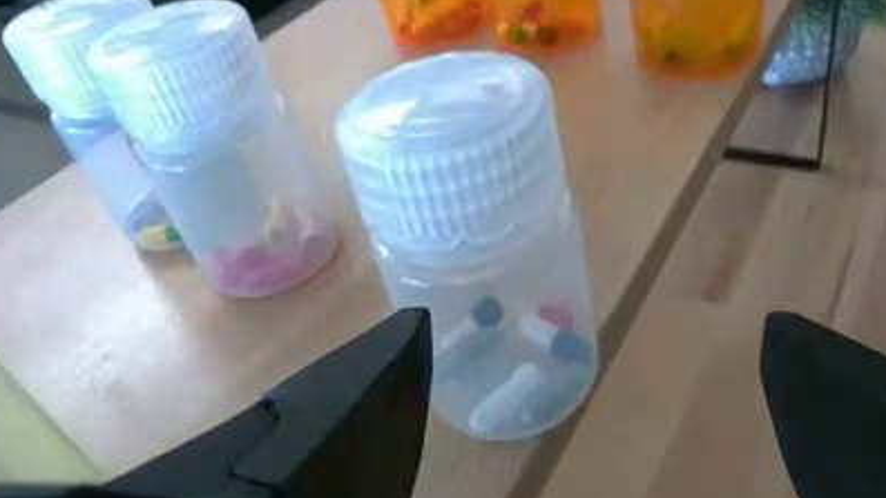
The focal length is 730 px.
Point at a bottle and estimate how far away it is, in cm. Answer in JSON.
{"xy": [179, 61], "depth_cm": 14.0}
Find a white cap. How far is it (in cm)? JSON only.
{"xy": [52, 34], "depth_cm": 15.9}
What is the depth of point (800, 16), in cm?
41.7
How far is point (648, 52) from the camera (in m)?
0.226
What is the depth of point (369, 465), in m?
0.077
